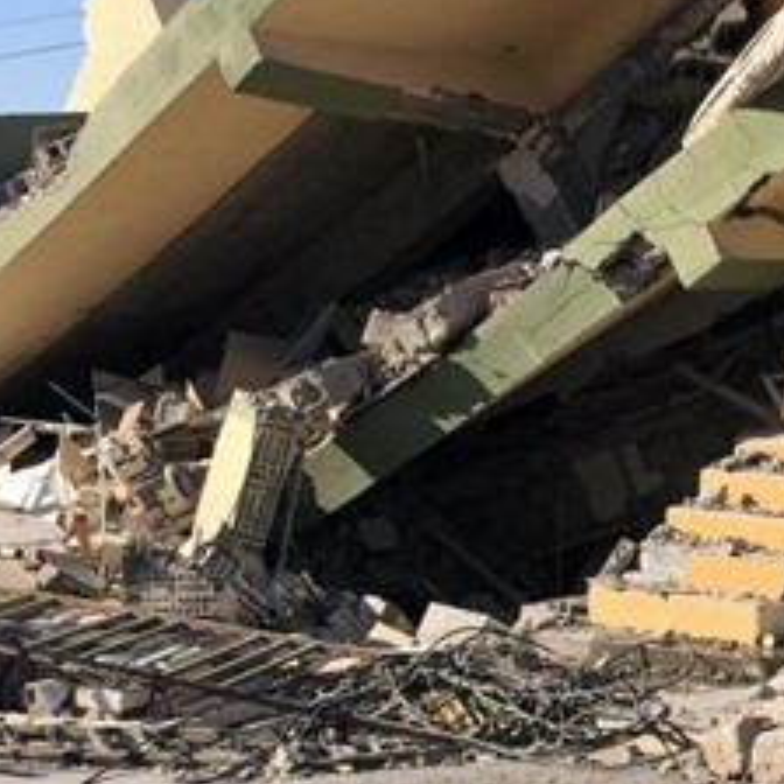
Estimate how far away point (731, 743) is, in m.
7.160
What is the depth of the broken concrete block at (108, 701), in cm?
885.2
